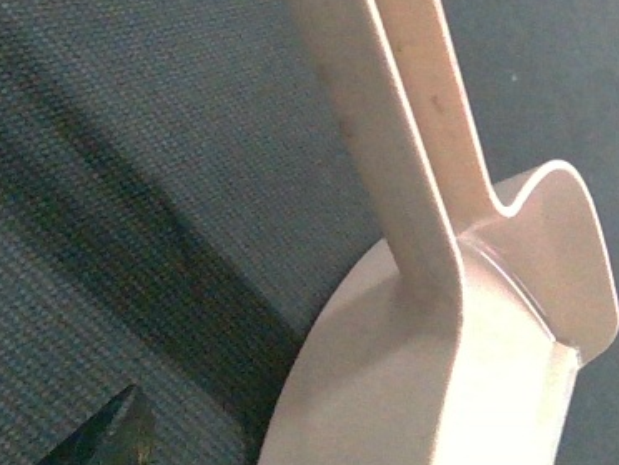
[request] please estimate depth for the pale beige plastic dustpan tray at (411,439)
Report lengths in cm.
[reply] approximately 12.5 centimetres
[request] How far away from the viewer does the point at (425,327) sit, in cm?
[reply] approximately 13.6 centimetres
